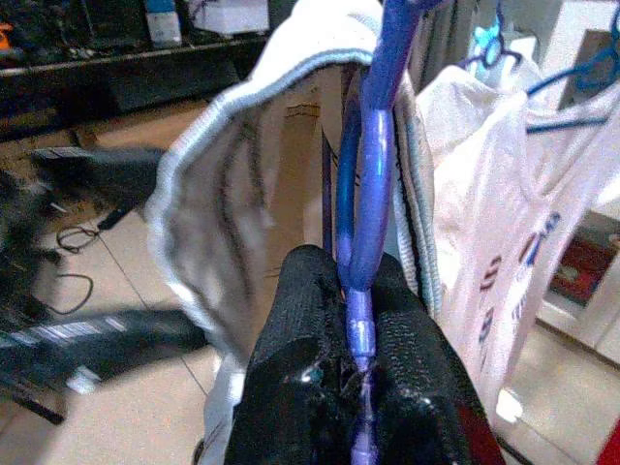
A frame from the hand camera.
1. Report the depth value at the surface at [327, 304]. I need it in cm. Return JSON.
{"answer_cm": 6.9}
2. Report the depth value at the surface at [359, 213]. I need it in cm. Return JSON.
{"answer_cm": 6.6}
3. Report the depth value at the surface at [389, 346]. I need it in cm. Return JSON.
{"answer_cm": 6.4}
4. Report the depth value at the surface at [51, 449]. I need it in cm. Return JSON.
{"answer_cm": 85.8}
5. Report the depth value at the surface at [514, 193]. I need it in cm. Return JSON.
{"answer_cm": 39.8}
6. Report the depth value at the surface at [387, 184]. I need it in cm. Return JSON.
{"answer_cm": 6.4}
